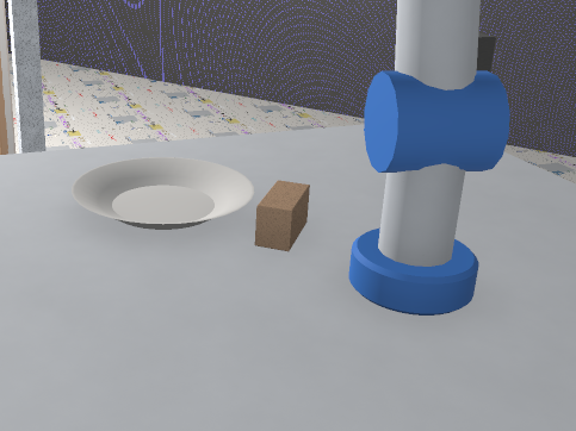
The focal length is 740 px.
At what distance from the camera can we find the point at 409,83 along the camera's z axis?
567 millimetres

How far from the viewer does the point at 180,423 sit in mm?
469

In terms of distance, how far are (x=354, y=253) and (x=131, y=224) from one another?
0.227m

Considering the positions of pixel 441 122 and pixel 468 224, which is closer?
pixel 441 122

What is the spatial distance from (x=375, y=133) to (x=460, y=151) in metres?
0.069

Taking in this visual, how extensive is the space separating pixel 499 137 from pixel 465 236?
0.686 ft

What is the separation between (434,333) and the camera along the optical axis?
59.2cm

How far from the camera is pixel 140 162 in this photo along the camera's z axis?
33.35 inches

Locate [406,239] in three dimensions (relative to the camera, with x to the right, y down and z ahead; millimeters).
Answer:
(94, 19, 614)

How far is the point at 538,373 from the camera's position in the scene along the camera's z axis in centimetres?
55.5

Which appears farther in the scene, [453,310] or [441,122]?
[453,310]

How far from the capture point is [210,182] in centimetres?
83.0

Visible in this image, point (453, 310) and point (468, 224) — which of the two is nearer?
point (453, 310)

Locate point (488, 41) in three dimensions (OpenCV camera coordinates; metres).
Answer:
(0.603, -0.531, 2.313)

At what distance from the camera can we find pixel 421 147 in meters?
0.567

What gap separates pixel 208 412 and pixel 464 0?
13.68 inches

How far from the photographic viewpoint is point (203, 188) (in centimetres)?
82.4
